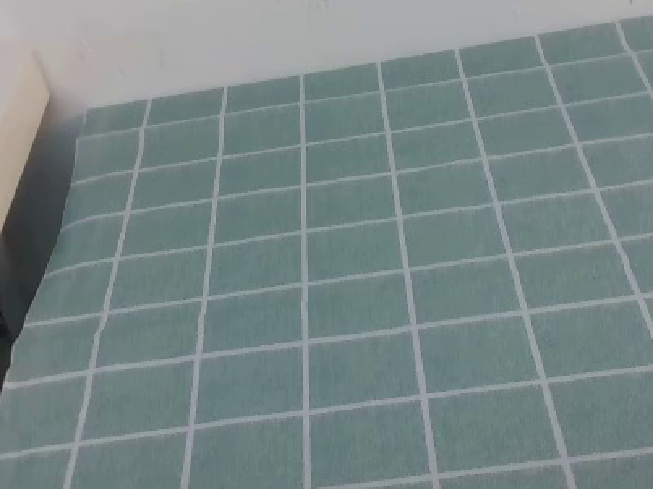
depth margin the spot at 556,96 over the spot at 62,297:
79 mm
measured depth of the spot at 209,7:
622 mm
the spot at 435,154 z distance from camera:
552 mm
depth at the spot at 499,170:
529 mm
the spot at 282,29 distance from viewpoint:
634 mm
